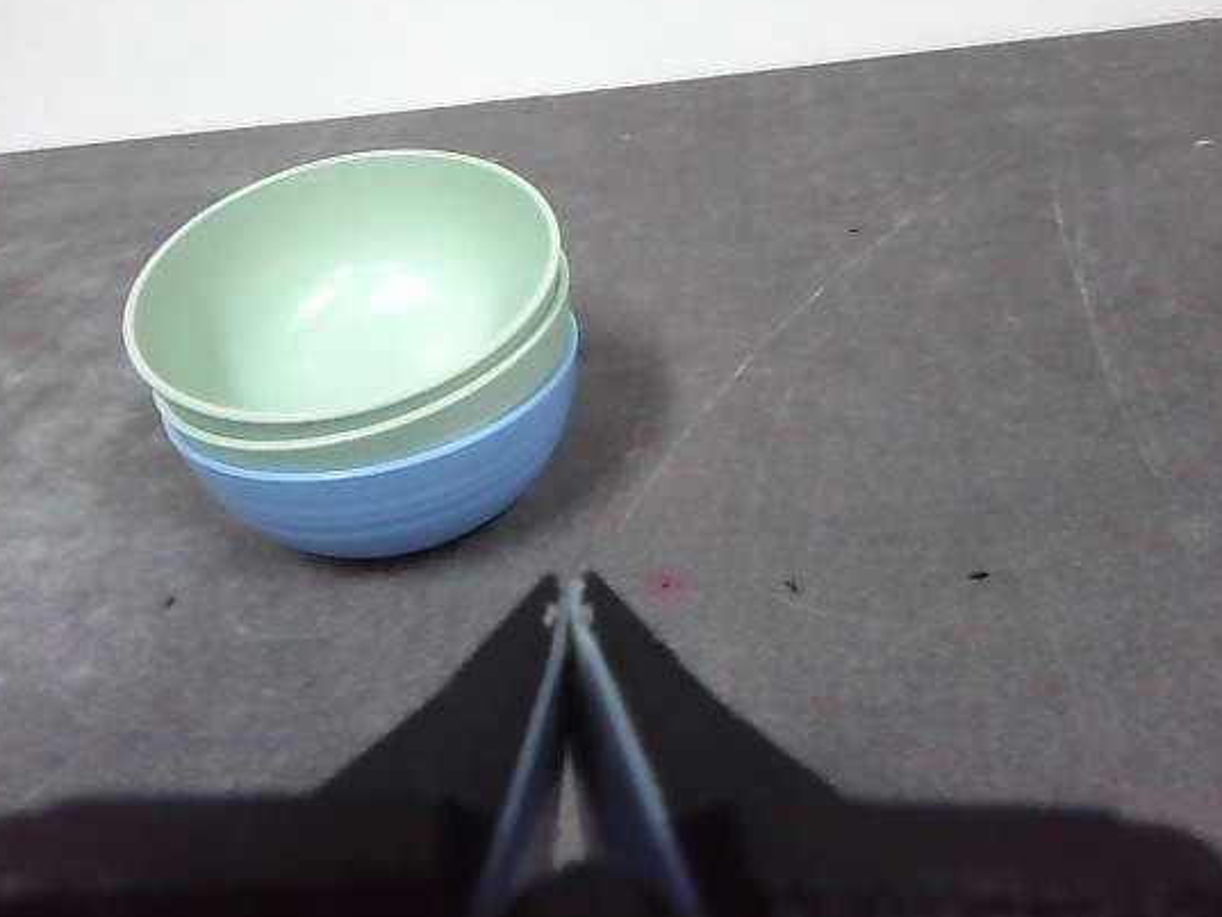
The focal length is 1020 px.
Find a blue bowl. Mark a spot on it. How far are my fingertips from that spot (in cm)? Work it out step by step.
Where the fingertips would meet: pixel (570, 599), depth ≈ 13.4 cm
Blue bowl: pixel (387, 508), depth ≈ 29.3 cm
Forward = object depth - fingertip depth = 29.3 - 13.4 = 15.9 cm
Right of the fingertips ≈ -5.2 cm
Down from the fingertips ≈ 0.5 cm
Distance = √(forward² + right² + down²) = √(15.9² + (-5.2)² + 0.5²) = 16.7 cm
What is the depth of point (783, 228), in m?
0.511
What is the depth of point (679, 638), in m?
0.291
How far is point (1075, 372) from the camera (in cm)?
37.6
